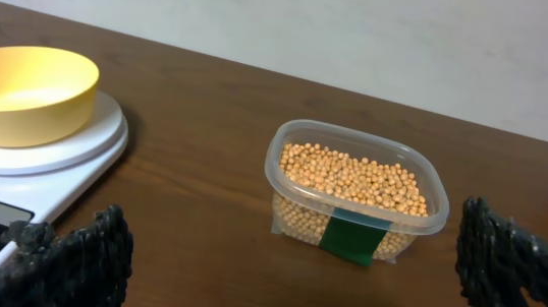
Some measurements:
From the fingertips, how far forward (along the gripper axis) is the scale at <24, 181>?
15.1 cm

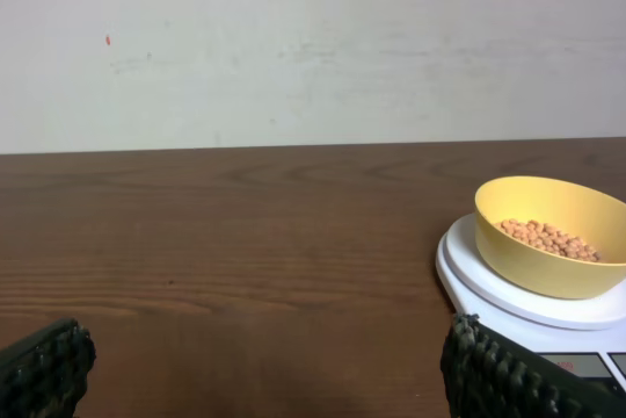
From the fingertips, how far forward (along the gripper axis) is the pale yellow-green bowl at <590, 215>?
20.8 cm

